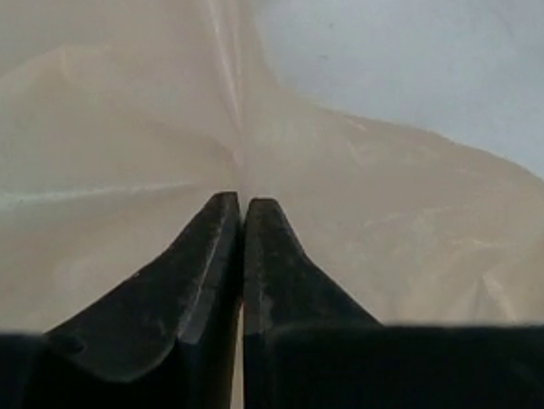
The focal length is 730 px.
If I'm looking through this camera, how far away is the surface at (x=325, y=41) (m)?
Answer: Approximately 0.396 meters.
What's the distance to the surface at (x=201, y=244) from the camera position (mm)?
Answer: Approximately 114 millimeters.
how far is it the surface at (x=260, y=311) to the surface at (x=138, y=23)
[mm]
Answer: Approximately 307 millimeters.
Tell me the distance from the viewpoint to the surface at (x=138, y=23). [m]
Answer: Approximately 0.368 meters.
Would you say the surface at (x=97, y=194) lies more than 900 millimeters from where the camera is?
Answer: No.
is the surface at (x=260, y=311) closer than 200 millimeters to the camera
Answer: Yes.
